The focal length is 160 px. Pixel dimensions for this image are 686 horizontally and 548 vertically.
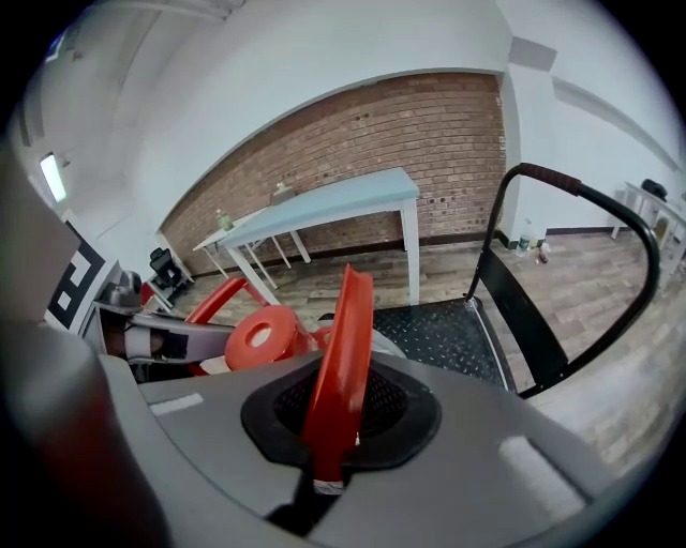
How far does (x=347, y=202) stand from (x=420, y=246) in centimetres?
112.9

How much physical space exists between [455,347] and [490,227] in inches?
19.59

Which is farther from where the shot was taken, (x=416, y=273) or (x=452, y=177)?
(x=452, y=177)

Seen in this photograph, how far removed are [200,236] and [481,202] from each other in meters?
3.656

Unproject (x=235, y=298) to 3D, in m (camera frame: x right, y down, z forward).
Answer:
(-1.347, 0.334, 1.733)

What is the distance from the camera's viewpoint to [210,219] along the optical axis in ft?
5.959

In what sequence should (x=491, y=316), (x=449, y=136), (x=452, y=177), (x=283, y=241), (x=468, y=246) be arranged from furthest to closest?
(x=283, y=241) → (x=468, y=246) → (x=452, y=177) → (x=449, y=136) → (x=491, y=316)

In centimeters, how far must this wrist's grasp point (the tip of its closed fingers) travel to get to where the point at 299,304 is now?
131.4

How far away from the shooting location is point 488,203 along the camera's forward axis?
1.060 meters

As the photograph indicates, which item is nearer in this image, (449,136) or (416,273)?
(416,273)

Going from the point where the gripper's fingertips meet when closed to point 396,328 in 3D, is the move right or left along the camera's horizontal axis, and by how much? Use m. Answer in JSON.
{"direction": "right", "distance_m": 0.254}

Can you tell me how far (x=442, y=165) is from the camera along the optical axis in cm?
99.8

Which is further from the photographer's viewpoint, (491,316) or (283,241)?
(283,241)

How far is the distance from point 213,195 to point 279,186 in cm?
115.6

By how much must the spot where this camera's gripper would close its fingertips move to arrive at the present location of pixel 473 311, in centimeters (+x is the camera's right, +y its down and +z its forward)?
(62.8, 14.8, 54.4)

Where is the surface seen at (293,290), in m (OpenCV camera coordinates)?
(-0.509, 0.193, 1.519)

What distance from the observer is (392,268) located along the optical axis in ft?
4.454

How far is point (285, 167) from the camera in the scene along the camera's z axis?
1.256 m

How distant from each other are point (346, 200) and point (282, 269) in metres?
1.541

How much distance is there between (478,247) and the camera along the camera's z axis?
120.7cm

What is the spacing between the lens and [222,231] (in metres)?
1.361

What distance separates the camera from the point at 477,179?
0.972 meters

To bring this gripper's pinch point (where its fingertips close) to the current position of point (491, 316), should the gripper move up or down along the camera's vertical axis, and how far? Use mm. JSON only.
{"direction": "down", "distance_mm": 219}

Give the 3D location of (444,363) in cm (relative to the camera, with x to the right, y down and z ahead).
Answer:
(40.0, 37.6, 53.9)

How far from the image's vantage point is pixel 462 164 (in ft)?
3.096

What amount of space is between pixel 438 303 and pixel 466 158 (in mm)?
1128

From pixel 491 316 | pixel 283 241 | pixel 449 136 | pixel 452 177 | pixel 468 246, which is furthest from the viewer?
pixel 283 241
